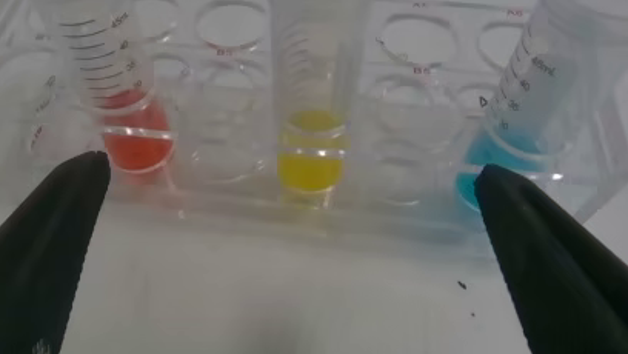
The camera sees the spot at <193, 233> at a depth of 22.4 centimeters.
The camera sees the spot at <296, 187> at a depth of 21.7 centimeters.
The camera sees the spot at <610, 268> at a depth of 9.1 centimeters.
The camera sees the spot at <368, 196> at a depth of 23.8 centimeters.
